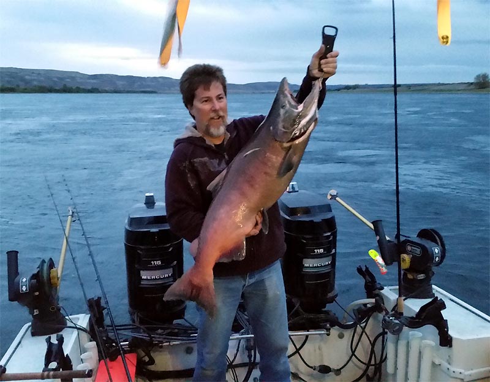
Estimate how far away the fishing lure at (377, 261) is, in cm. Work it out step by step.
Edges: (370, 249), (386, 273)
True size ≈ 22.3 cm
Size in pixels = √((386 - 370)² + (273 - 249)²) = 29 px
Focal length ≈ 430 px
Distance = focal length × true size / size in pixels = 430 × 22.3 / 29 = 330.7 cm
